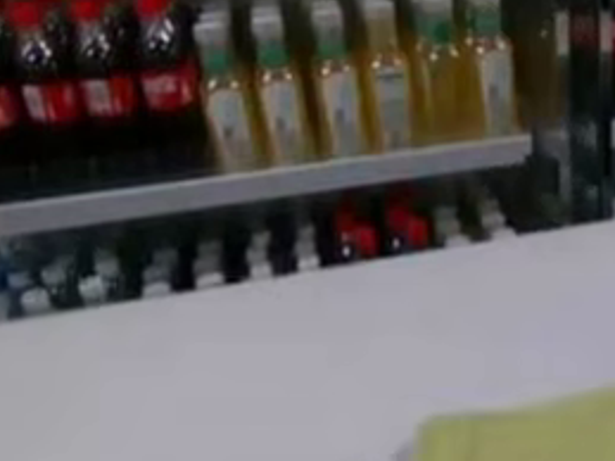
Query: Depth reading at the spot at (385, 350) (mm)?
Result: 486
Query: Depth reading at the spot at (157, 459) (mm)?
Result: 430
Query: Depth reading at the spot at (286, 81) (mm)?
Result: 1080
